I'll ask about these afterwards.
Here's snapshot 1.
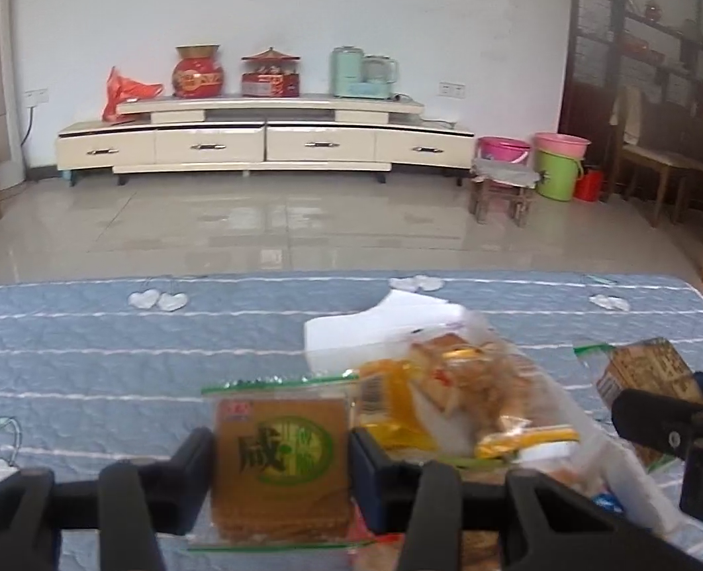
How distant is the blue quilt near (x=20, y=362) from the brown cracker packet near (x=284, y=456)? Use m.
Estimated: 0.39 metres.
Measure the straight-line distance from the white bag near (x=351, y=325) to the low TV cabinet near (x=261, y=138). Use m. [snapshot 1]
It's about 2.11 metres.
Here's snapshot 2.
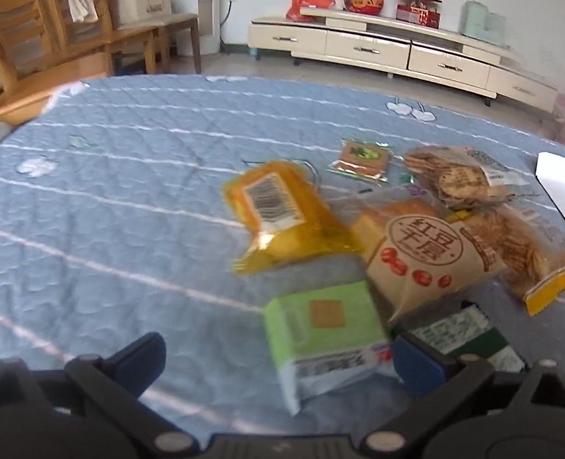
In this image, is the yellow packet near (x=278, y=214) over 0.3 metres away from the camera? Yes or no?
No
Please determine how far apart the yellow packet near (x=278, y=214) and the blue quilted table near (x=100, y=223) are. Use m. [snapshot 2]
0.14 metres
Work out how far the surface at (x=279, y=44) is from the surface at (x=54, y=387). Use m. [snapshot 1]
It comes to 2.43 metres.
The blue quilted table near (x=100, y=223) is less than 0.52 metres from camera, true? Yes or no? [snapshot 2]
Yes
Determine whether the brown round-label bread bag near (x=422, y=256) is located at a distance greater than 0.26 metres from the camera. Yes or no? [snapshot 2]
No
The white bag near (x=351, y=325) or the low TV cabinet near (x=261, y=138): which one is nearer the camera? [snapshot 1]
That would be the white bag.
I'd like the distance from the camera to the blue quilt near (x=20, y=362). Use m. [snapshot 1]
I'd say 0.38 metres.
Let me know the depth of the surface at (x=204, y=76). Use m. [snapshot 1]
The camera is 2.26 metres from the surface at (x=204, y=76).
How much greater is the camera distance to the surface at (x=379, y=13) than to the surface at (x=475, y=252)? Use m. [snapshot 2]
My estimate is 1.92 metres.
